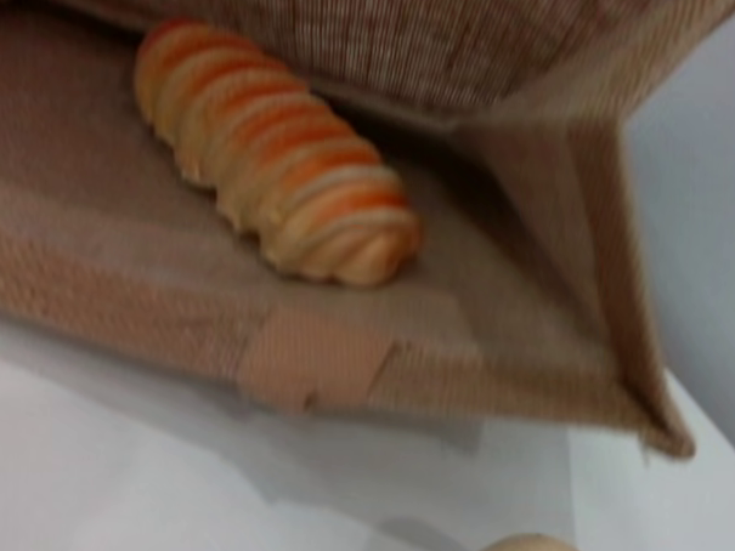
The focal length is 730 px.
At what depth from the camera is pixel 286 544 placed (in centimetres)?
19.9

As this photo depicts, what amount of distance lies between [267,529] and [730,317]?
0.27 metres

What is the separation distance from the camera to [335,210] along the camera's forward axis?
0.23 metres

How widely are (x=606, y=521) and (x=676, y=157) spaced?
0.664ft

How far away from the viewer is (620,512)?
0.25m

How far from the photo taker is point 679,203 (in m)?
0.37

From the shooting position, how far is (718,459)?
0.29 meters

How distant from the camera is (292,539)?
200 millimetres

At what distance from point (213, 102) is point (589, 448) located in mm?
178

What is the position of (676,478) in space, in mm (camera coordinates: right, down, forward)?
(113, 75, 270)

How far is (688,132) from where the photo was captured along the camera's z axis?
1.201 feet

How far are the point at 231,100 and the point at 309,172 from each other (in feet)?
0.13

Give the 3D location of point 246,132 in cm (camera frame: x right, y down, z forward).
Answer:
(-3.9, -4.6, 24.0)

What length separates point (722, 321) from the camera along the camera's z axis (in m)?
0.37

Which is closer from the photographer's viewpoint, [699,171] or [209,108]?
[209,108]

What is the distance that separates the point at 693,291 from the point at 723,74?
0.11 m

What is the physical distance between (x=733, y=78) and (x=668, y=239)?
0.270ft

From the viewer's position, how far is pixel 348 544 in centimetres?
20.6

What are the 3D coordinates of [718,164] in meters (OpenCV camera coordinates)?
(0.171, -0.054, 0.362)
